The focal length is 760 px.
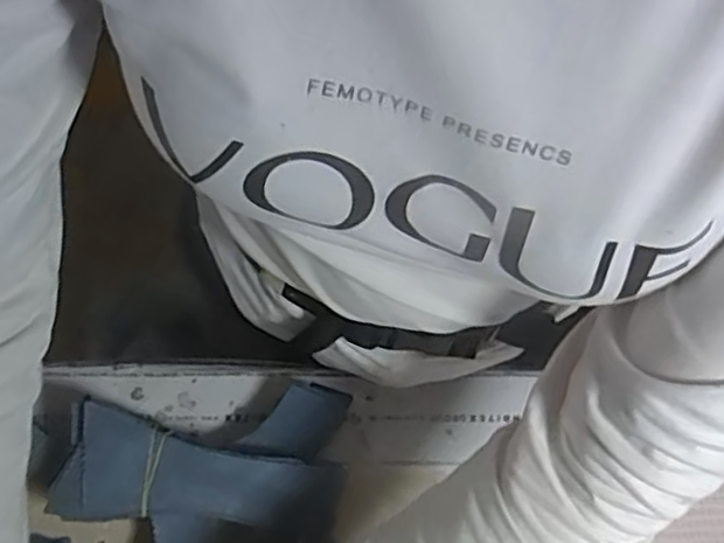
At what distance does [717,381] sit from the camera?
271 millimetres

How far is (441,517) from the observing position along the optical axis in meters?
0.355

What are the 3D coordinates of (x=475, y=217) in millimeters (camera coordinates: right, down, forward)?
(38, -18, 258)

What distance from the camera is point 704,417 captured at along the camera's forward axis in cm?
28.5

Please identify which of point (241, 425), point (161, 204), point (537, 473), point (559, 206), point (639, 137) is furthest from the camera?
point (161, 204)

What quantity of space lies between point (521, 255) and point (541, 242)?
0.010 m

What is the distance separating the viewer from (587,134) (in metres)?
0.222

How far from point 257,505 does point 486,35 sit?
324 millimetres

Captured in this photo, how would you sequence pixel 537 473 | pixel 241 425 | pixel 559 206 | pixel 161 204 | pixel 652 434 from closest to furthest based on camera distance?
1. pixel 559 206
2. pixel 652 434
3. pixel 537 473
4. pixel 241 425
5. pixel 161 204

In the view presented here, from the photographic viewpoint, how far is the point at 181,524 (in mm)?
462

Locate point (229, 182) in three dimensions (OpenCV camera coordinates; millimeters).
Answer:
(-46, -30, 259)

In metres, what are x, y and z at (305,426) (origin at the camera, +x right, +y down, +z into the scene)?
(-0.037, 0.103, 0.494)

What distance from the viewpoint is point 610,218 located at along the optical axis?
0.239 metres

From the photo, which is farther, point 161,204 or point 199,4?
point 161,204

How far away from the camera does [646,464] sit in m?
0.304

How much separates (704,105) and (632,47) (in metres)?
0.026

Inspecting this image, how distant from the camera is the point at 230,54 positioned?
223 millimetres

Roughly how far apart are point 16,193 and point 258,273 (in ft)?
0.551

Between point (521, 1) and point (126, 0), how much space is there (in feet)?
0.363

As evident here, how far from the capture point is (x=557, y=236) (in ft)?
0.816

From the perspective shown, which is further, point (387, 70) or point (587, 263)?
point (587, 263)

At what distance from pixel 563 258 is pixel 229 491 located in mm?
272
